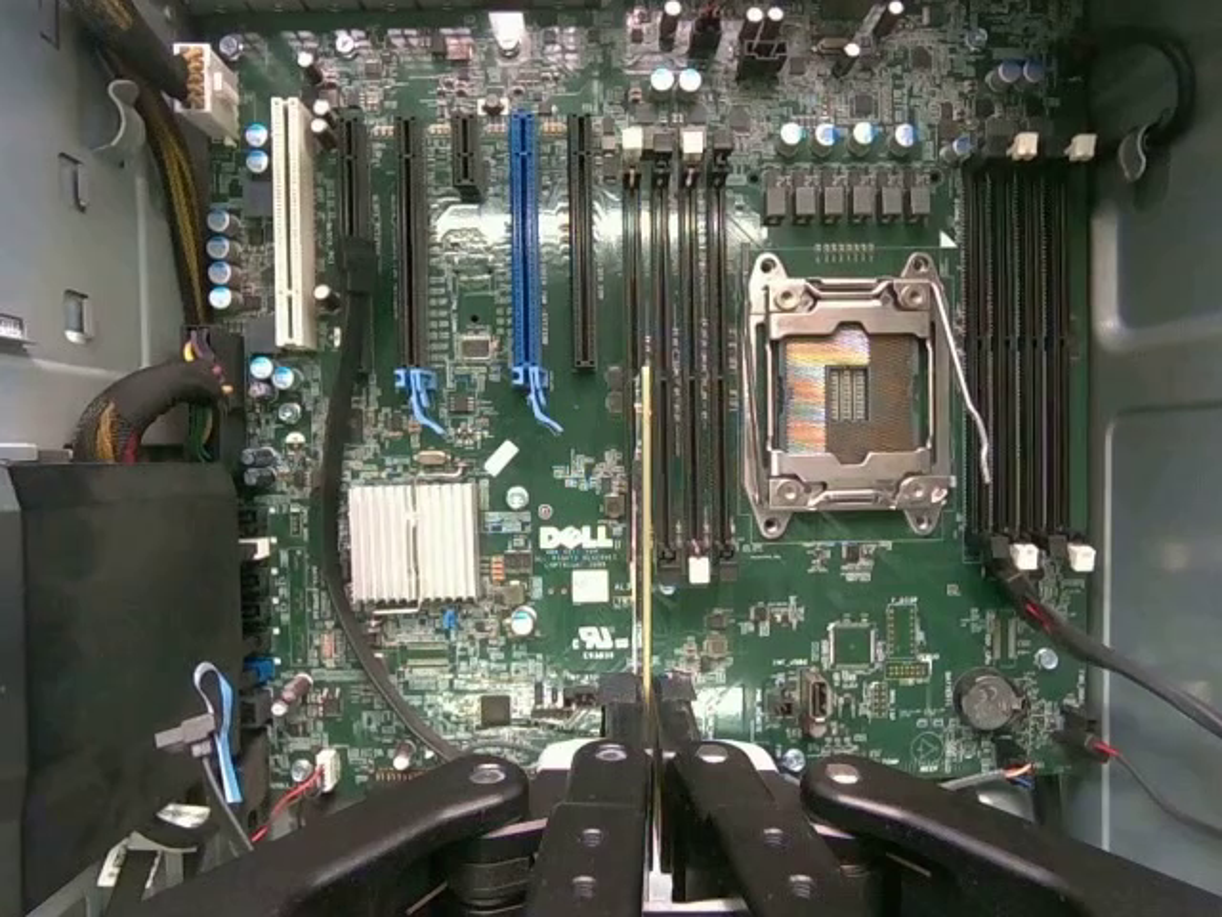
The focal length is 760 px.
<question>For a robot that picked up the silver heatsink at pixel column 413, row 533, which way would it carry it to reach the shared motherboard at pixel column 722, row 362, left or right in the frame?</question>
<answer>Right</answer>
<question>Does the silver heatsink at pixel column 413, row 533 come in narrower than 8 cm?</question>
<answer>Yes</answer>
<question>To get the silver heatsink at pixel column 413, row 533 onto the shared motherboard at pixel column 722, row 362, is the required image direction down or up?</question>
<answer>Up</answer>
